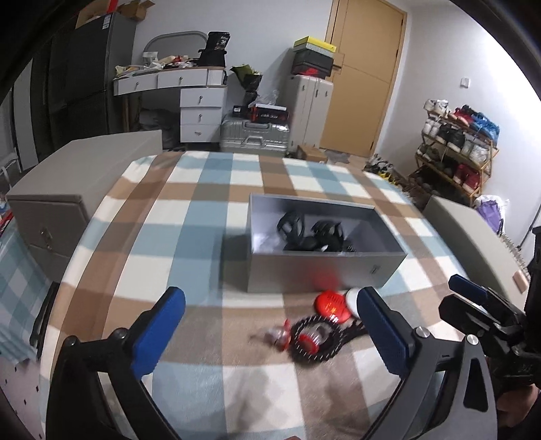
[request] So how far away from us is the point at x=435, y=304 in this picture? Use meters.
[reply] 0.227 m.
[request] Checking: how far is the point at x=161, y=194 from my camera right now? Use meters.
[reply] 0.327 m.
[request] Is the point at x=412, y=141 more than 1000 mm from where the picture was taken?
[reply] Yes.
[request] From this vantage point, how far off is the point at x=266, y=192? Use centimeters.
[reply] 37.9 cm.
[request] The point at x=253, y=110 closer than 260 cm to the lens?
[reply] Yes.
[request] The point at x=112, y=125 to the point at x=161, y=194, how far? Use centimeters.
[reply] 171.2 cm.
